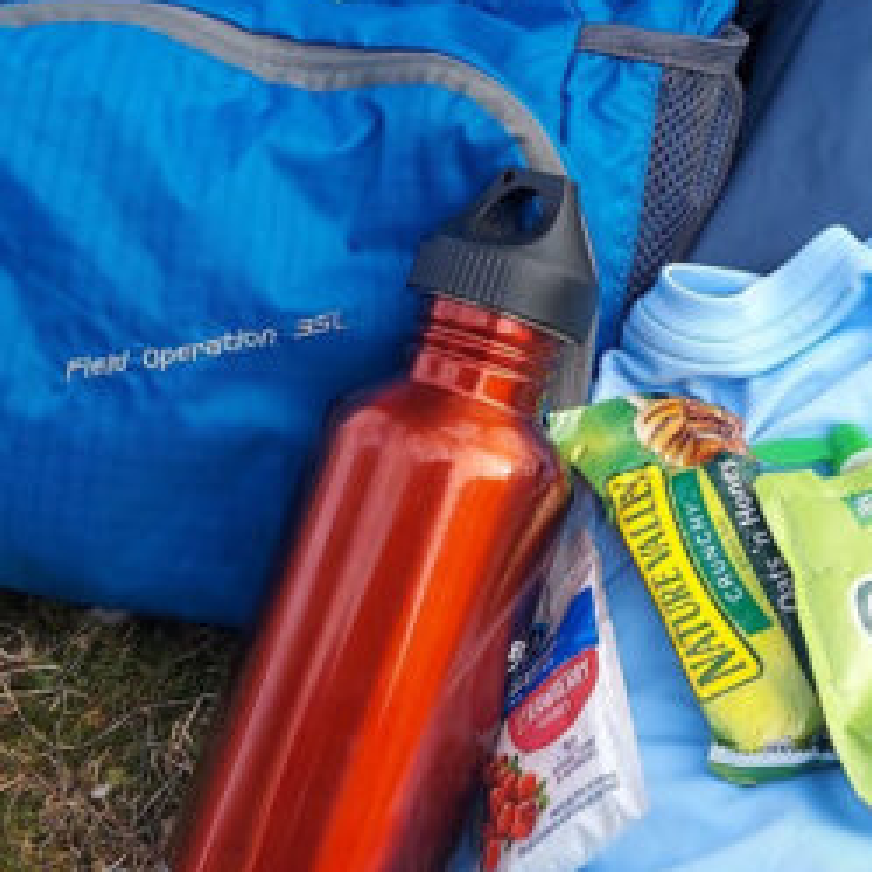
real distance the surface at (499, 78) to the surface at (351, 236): 71 millimetres
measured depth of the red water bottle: 722 millimetres
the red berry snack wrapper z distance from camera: 727 millimetres
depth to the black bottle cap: 713 millimetres
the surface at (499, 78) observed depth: 767 millimetres
